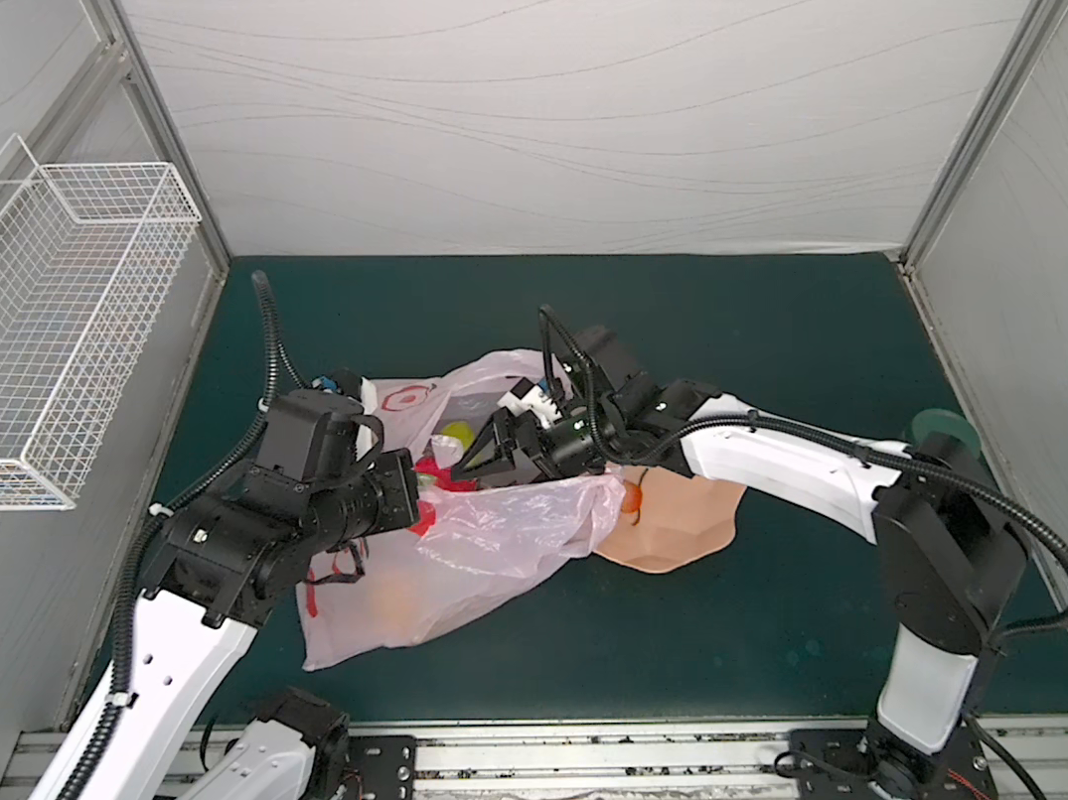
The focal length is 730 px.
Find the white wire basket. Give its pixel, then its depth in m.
(42, 300), 0.754 m
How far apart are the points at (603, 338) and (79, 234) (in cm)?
60.4
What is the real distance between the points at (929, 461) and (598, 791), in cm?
50.0
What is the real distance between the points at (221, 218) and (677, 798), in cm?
105.5
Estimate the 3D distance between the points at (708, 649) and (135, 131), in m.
1.024
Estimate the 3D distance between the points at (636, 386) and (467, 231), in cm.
60.8
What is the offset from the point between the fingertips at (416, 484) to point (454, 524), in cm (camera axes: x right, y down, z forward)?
4.0, 3.4, -2.0
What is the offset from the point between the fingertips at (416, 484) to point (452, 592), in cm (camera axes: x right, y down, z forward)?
3.9, 9.8, -2.6
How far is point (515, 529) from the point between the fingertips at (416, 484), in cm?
10.9
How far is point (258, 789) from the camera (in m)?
0.576
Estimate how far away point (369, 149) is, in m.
1.108
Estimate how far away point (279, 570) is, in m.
0.474
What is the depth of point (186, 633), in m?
0.438
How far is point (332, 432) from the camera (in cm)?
53.1
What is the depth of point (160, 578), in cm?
45.4
